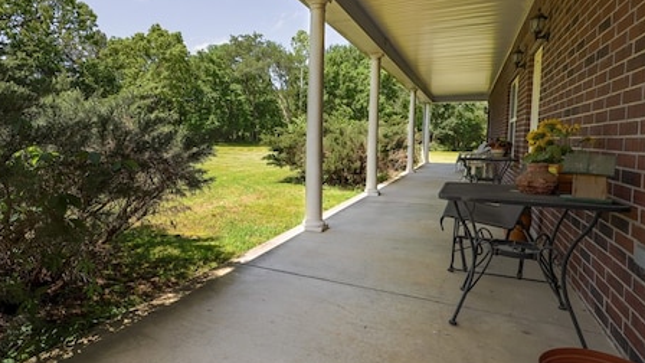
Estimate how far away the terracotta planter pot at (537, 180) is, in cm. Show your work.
Edge pixels: (515, 179), (558, 179)
Real size ≈ 25.1 cm
Size in pixels = 558 - 515 = 43 px
Focal length ≈ 390 px
Depth = focal length × real size / size in pixels = 390 × 25.1 / 43 = 227.7 cm
